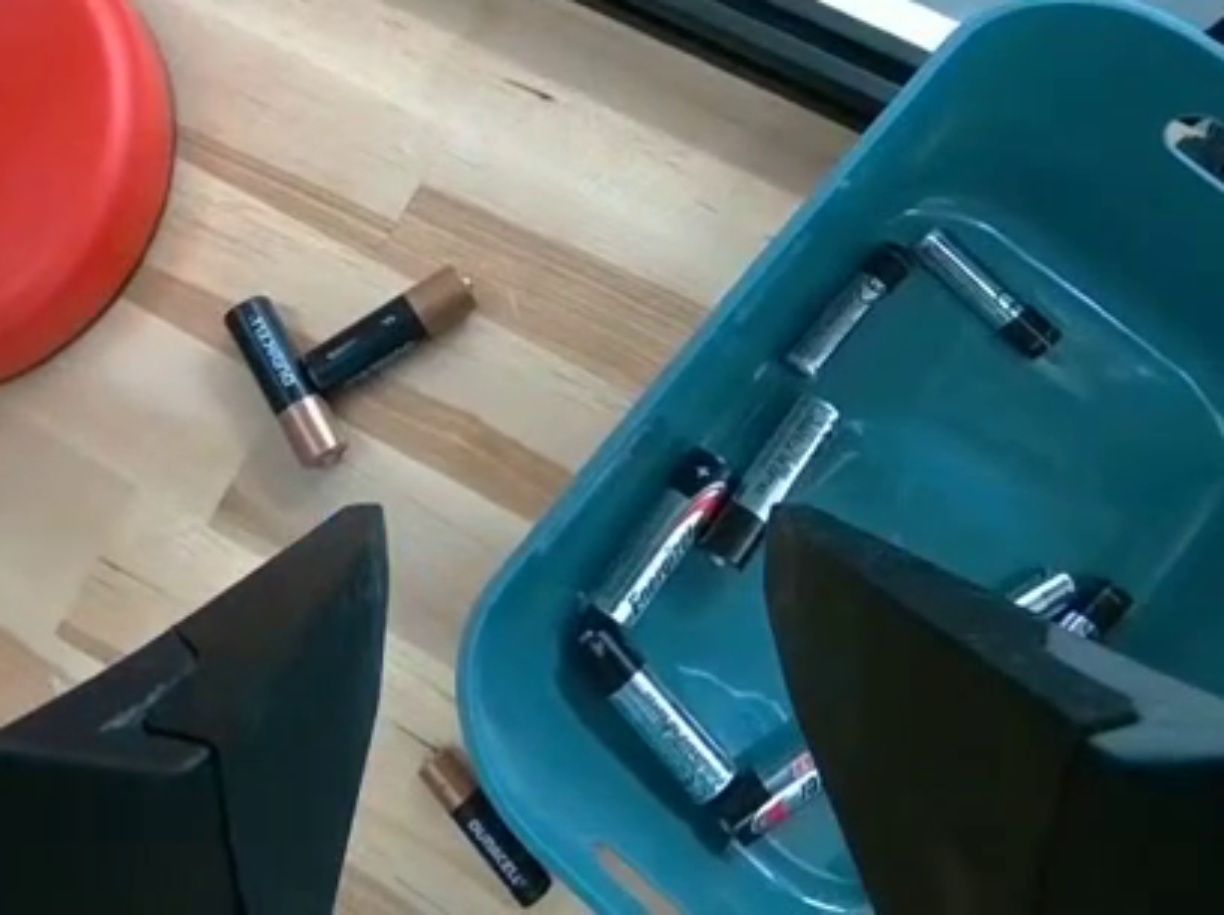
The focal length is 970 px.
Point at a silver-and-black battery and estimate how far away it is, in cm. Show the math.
Position in the image: (701, 476)
Edge pixels: (611, 620), (718, 457)
Size in the image = sqrt((718 - 611)^2 + (620 - 457)^2) = 195 px
Actual size: about 5.2 cm
Depth = focal length * actual size / size in the image = 970 * 5.2 / 195 = 25.9 cm
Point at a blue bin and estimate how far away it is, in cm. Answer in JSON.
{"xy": [1186, 461], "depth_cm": 25.8}
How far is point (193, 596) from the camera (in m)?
0.269
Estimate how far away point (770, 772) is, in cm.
24.9
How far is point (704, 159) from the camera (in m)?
0.282
